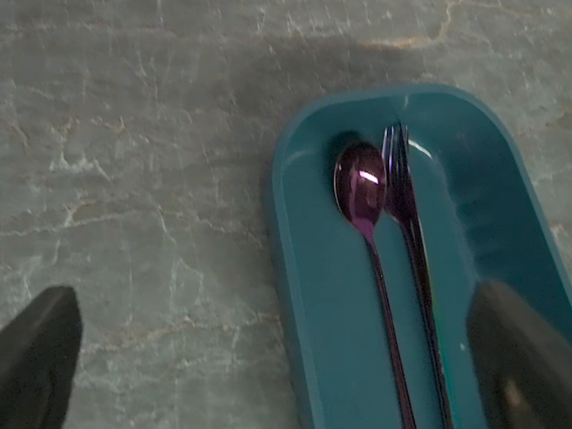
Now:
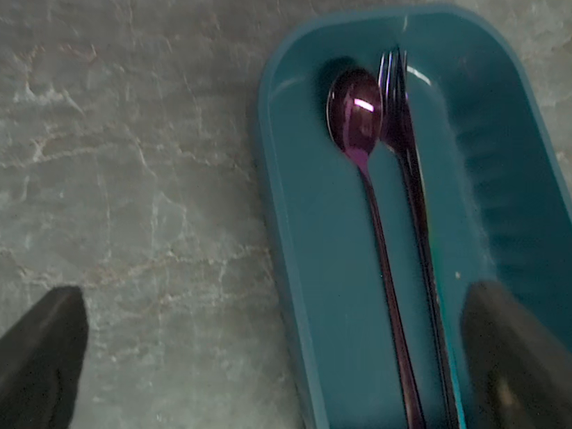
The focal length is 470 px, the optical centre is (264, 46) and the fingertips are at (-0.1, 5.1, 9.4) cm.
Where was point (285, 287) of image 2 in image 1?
[295, 350]
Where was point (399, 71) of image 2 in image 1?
[401, 145]
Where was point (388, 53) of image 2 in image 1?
[391, 127]
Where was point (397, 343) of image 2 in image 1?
[404, 413]
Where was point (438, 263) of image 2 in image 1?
[442, 332]
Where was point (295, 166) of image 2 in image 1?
[305, 233]
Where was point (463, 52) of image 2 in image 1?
[460, 128]
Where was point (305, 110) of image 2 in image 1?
[314, 180]
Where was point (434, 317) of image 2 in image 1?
[439, 388]
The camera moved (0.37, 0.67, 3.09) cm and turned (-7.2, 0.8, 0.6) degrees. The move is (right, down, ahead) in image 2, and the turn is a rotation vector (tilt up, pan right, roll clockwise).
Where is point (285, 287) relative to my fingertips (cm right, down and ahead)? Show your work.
Match in image 1: (295, 350)
Lens distortion: small, but non-square pixels can throw off triangulation
Estimated depth ≈ 21.6 cm
Right of the camera ≈ 0.9 cm
Down from the camera ≈ 10.4 cm
Offset = (right, down, depth) - fingertips = (0.9, 10.4, 21.6) - (-0.1, 5.1, 9.4) = (1.0, 5.3, 12.2) cm
If I closed now, would that point be between the fingertips? no
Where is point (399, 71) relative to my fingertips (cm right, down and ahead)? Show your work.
Match in image 1: (401, 145)
Lens distortion: small, but non-square pixels can throw off triangulation
Estimated depth ≈ 30.3 cm
Right of the camera = (x - centre x) × depth / focal length = (399 - 264) × 30.3 / 470 = 8.7 cm
Down from the camera = (y - centre y) × depth / focal length = (71 - 46) × 30.3 / 470 = 1.6 cm
Offset = (right, down, depth) - fingertips = (8.7, 1.6, 30.3) - (-0.1, 5.1, 9.4) = (8.8, -3.5, 20.9) cm
If I closed now, would that point be between the fingertips? no
